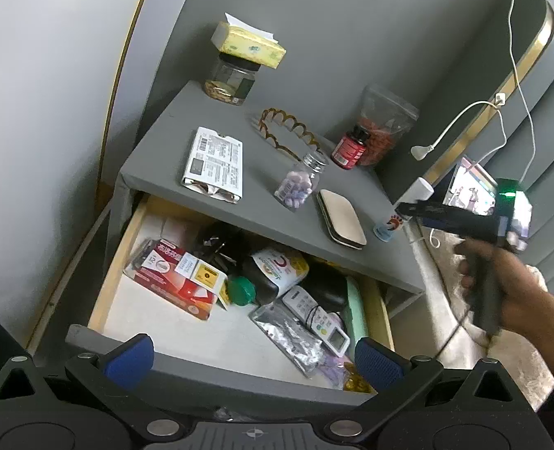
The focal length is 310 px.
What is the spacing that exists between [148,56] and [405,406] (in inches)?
27.12

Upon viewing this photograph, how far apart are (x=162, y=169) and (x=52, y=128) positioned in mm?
197

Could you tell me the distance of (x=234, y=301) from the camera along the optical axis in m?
0.418

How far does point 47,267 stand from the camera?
0.457m

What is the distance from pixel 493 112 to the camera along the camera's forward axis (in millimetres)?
455

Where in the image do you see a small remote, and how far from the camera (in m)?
(320, 317), 0.469 m

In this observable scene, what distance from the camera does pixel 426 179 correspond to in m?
0.580

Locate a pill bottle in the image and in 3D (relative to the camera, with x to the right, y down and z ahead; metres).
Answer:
(300, 181), at (0.031, -0.057, 0.393)

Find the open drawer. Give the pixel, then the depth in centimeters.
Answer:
(199, 324), 37.6 centimeters

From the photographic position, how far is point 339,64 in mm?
620

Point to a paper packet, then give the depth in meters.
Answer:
(216, 165), 0.373 meters

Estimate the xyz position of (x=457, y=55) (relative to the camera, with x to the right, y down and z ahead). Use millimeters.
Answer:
(451, -438, 568)

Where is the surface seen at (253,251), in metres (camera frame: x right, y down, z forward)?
(-0.035, 0.041, 0.455)

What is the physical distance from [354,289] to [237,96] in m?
0.456

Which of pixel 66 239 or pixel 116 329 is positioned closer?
pixel 116 329

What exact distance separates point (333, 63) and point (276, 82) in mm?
141

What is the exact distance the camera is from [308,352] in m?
0.423

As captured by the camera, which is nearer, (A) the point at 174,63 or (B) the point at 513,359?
(B) the point at 513,359

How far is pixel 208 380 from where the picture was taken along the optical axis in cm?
22.4

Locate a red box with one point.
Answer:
(173,276)

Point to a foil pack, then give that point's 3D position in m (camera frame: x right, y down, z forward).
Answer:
(290, 338), at (0.020, 0.167, 0.426)

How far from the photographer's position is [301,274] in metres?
0.468
